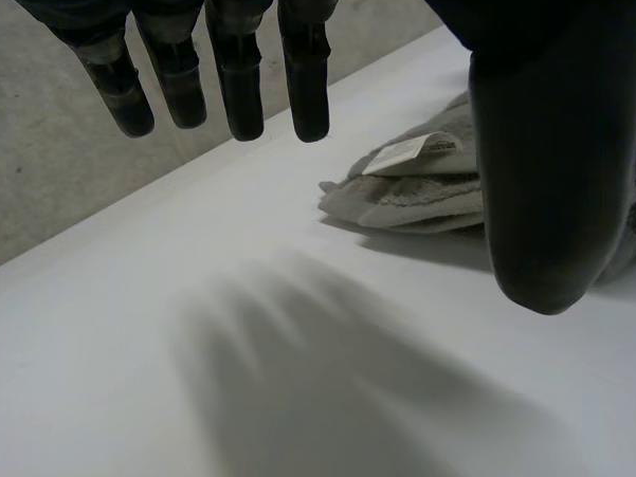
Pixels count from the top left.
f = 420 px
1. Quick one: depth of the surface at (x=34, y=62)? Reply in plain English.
The z-distance from the camera to the surface at (x=34, y=62) is 0.542 metres.
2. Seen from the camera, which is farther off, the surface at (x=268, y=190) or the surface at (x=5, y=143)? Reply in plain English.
Between the surface at (x=268, y=190) and the surface at (x=5, y=143), the more distant from the lens is the surface at (x=5, y=143).
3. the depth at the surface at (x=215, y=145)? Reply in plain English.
The range from the camera to the surface at (x=215, y=145) is 0.692 metres.
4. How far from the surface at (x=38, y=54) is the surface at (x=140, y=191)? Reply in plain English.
The surface at (x=140, y=191) and the surface at (x=38, y=54) are 0.217 metres apart.
